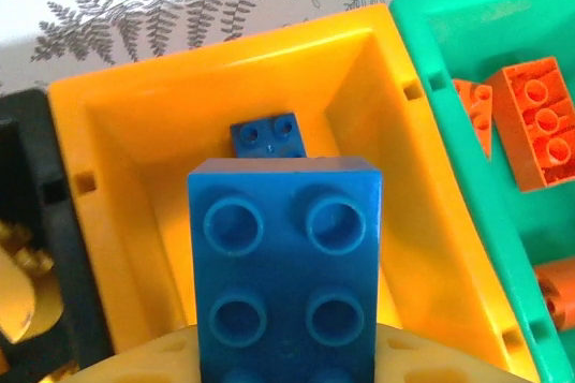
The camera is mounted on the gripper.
Compared with the spot now at the image centre, does the black bin at column 39, row 192 slip out of the picture later or earlier when the camera turns right?
Earlier.

If the two vertical halves of the frame changed places, would the part of the black bin at column 39, row 192 be found to the left of the centre line?
No.

